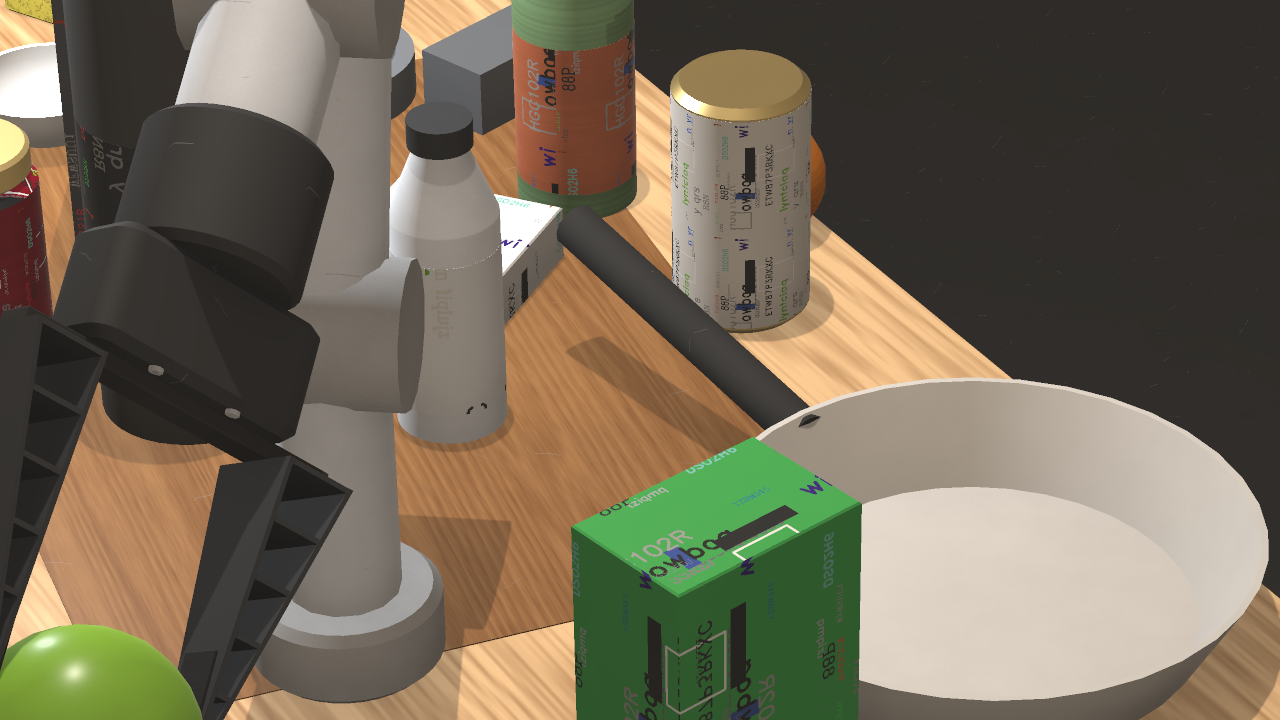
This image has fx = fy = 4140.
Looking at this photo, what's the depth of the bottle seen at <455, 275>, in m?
1.85 m
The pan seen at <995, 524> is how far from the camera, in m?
1.83 m
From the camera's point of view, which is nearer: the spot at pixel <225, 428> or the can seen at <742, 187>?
the spot at pixel <225, 428>
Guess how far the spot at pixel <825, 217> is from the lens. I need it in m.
3.49 m
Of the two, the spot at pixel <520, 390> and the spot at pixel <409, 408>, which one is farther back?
the spot at pixel <520, 390>
